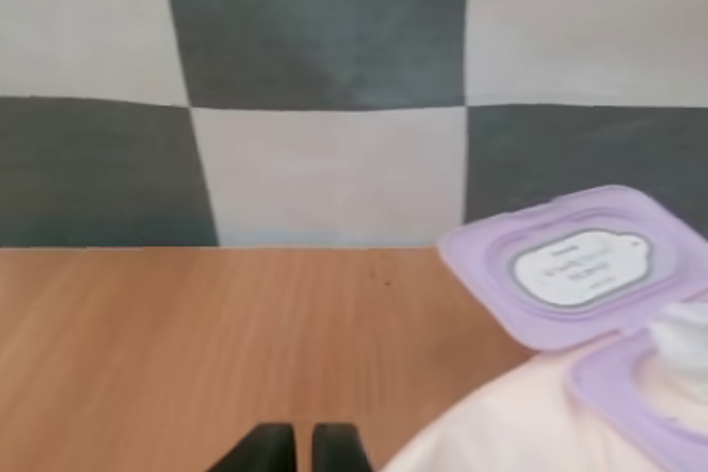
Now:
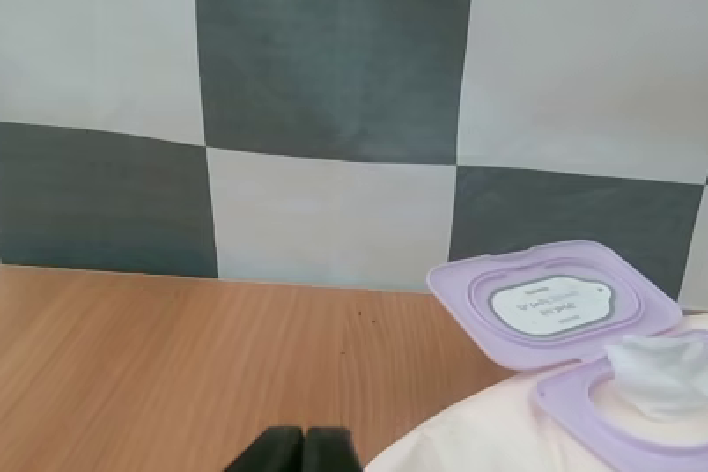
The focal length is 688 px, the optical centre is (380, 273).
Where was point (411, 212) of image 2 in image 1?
[419, 161]
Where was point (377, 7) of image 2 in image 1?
out of view
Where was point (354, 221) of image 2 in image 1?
[359, 175]
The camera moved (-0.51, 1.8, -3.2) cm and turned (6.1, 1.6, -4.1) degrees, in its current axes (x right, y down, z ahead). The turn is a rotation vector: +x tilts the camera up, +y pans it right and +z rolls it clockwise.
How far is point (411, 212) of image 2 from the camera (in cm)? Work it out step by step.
Same point in image 1: (419, 161)
Lens distortion: small
Corrected for the turn = (419, 161) rotated by (-6.1, -1.6, 4.1) degrees = (405, 238)
Parallax in y = 238 - 212 = 26 px
Pixels from centre = 238 - 273 = -35 px
Depth = (focal length * move down - pixels from centre * move ahead) / parallax = (688 * 1.8 - (-35) * (-3.2)) / 26 = (1238.4 - 112) / 26 = 1126.4 / 26 = 43.3 cm
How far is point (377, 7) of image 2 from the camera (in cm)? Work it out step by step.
Same point in image 1: out of view, so can't triangulate
Depth by eye ≈ 37.7 cm
